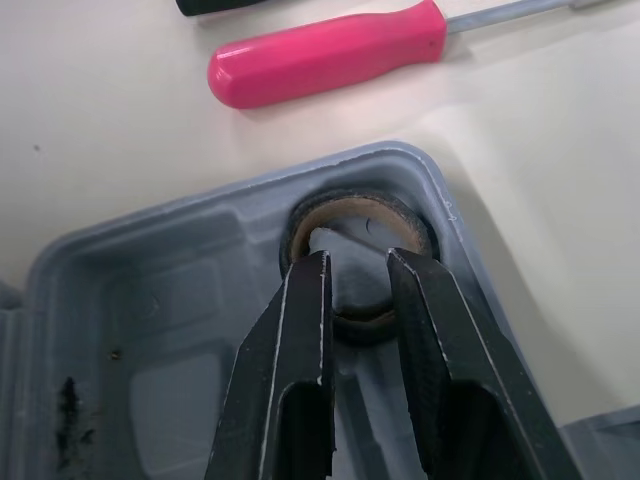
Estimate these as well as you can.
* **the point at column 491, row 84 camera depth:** 13.4 centimetres.
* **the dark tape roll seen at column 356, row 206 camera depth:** 10.9 centimetres.
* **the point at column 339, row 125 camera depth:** 13.4 centimetres.
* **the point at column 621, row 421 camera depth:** 7.6 centimetres.
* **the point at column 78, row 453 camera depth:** 9.5 centimetres.
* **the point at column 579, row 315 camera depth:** 10.1 centimetres.
